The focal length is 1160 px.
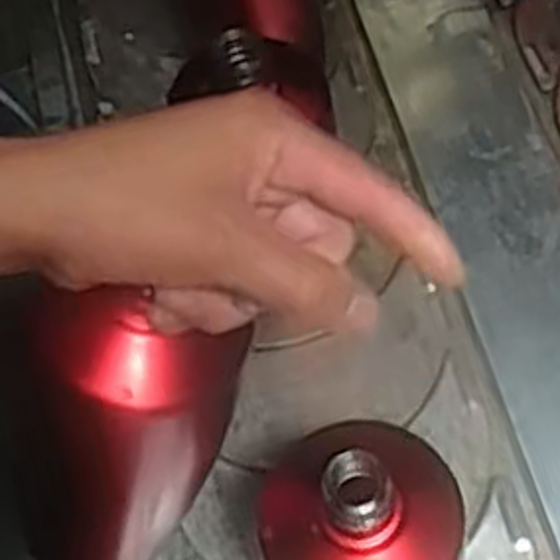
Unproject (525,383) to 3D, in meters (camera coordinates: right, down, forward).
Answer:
(0.135, 0.057, 0.642)

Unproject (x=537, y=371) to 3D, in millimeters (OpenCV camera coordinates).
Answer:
(142, 50, 643)

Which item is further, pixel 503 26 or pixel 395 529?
pixel 503 26

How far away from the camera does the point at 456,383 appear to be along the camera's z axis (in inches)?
25.89

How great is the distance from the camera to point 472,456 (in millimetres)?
637

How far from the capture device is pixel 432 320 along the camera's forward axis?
68.3cm

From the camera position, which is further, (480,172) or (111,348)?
(480,172)

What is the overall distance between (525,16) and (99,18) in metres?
0.294

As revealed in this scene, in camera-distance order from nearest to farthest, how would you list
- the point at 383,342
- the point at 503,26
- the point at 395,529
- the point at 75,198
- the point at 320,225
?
the point at 75,198 < the point at 320,225 < the point at 395,529 < the point at 383,342 < the point at 503,26

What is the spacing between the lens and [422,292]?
0.692 meters

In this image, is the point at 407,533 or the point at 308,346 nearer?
the point at 407,533

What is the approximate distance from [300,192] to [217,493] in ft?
1.004

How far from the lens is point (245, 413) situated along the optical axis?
665mm

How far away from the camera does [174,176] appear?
0.353 meters

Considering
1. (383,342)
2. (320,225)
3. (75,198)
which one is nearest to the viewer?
(75,198)

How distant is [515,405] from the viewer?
63.9 cm

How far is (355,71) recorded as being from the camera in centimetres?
75.0

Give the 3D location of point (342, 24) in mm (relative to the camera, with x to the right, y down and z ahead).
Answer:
(42, -174, 779)

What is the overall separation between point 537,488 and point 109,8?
0.428 metres

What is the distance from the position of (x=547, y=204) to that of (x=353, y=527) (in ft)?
1.049

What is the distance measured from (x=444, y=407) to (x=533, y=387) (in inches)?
1.96

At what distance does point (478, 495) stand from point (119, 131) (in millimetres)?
345

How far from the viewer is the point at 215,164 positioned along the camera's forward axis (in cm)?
35.7
